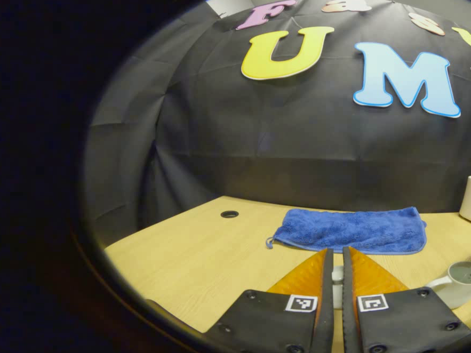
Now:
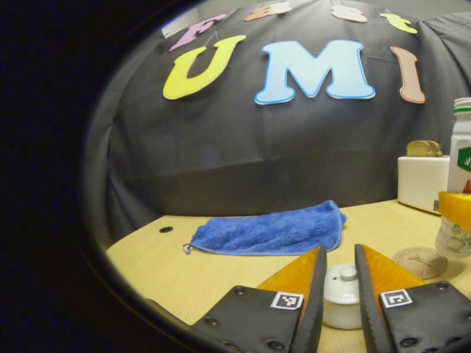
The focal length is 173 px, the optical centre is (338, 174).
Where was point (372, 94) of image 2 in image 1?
[458, 113]
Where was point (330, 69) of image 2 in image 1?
[424, 82]
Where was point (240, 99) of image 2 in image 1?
[335, 95]
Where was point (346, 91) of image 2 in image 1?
[438, 107]
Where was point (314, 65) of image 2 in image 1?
[409, 75]
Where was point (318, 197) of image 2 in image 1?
[394, 201]
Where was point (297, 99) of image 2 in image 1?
[394, 106]
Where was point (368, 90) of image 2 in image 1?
[455, 110]
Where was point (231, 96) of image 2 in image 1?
[324, 89]
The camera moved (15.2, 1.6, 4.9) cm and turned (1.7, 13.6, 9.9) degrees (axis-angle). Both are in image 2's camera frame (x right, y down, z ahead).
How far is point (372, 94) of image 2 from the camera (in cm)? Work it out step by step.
Same point in image 1: (458, 113)
Lens distortion: too large to triangulate
Depth by eye ≈ 55.9 cm
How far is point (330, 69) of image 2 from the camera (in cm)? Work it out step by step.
Same point in image 1: (424, 82)
Lens distortion: too large to triangulate
Depth by eye ≈ 52.1 cm
